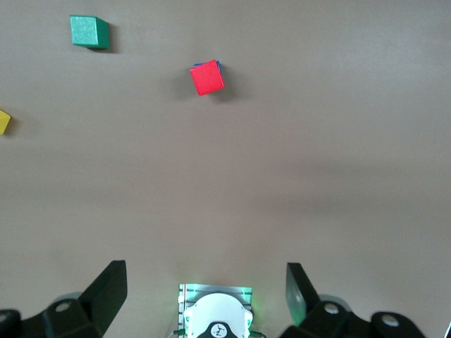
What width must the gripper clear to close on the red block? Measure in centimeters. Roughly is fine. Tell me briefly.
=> Approximately 5 cm.
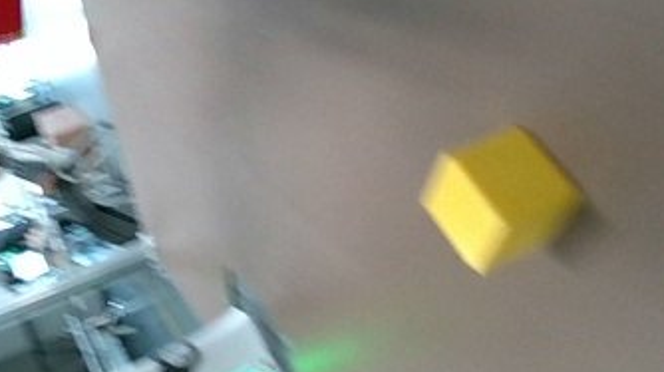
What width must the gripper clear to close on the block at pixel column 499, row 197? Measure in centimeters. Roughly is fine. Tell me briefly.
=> Approximately 7 cm.
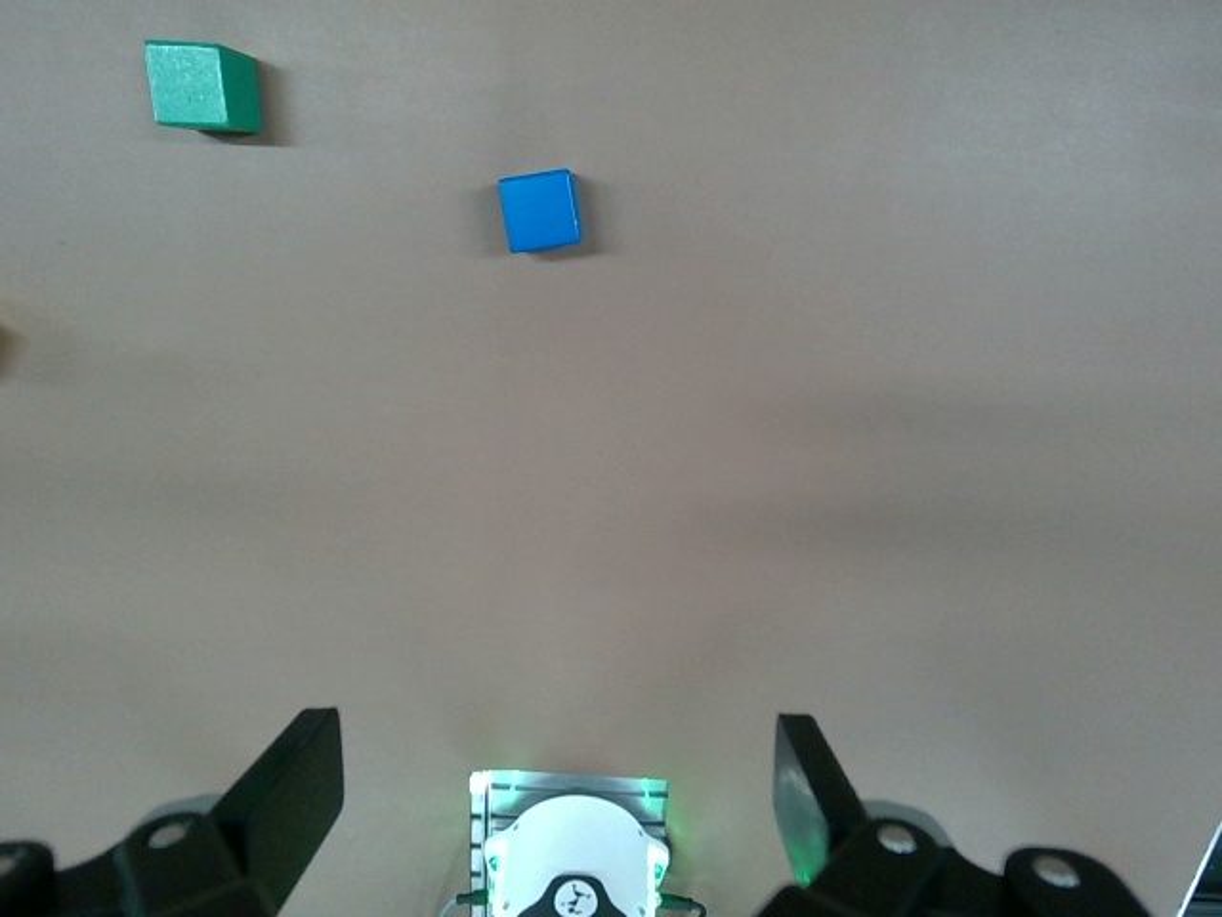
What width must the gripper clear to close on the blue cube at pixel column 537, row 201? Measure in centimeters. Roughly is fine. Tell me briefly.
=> Approximately 5 cm.
